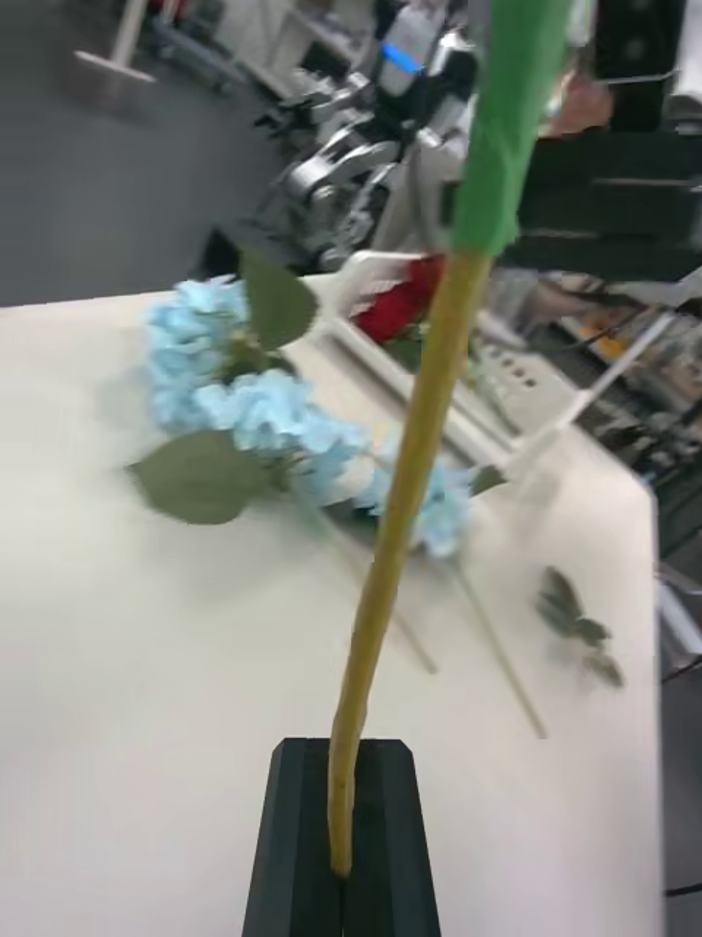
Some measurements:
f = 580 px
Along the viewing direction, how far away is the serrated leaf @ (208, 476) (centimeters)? roughly 44.4 centimeters
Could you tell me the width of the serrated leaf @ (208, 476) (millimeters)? roughly 78 millimeters
